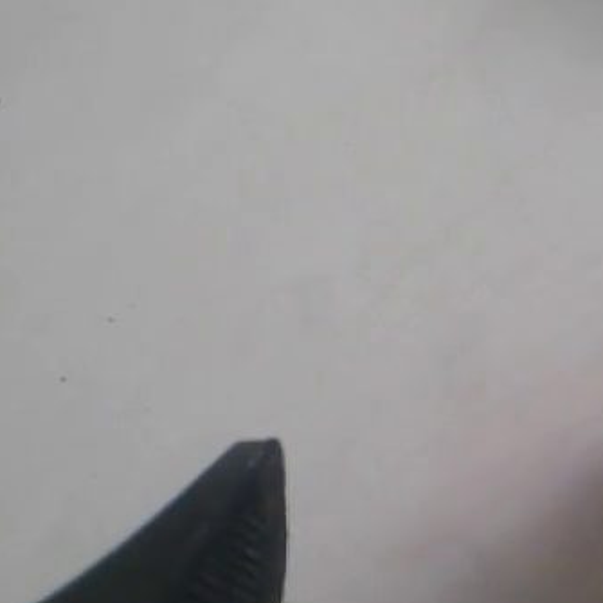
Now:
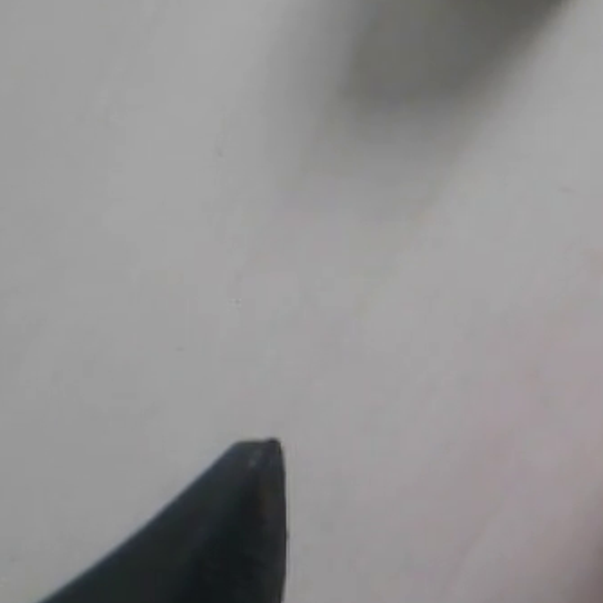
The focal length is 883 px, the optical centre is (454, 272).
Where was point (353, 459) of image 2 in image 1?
[482, 308]
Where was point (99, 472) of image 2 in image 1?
[224, 251]
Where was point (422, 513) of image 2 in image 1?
[539, 380]
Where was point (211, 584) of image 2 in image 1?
on the gripper
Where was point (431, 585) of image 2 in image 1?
[529, 452]
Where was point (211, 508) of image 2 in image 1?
on the gripper
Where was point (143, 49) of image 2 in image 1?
out of view
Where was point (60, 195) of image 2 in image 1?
out of view
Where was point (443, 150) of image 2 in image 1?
out of view
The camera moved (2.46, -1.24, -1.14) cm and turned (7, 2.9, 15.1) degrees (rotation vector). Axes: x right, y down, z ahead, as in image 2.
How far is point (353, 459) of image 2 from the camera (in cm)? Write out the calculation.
Match in image 1: (482, 308)
Lens distortion: small
Without the rotation = (482, 308) rotated by (-7, -2.9, -15.1) degrees = (461, 413)
Parallax in x = 461 − 353 = 108 px
Pixels from centre = 461 − 454 = 7 px
Depth = (focal length × move right − pixels from centre × move ahead) ÷ parallax = (883 × 2.46 − 7 × (-1.14)) ÷ 108 = (2172.18 − (-7.98)) ÷ 108 = 2180.16 ÷ 108 = 20.2 cm
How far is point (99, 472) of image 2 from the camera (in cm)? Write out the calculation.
Match in image 1: (224, 251)
Lens distortion: small
Without the rotation = (224, 251) rotated by (-7, -2.9, -15.1) degrees = (191, 427)
Parallax in x = 191 − 99 = 92 px
Pixels from centre = 191 − 454 = -263 px
Depth = (focal length × move right − pixels from centre × move ahead) ÷ parallax = (883 × 2.46 − (-263) × (-1.14)) ÷ 92 = (2172.18 − 299.82) ÷ 92 = 1872.36 ÷ 92 = 20.4 cm
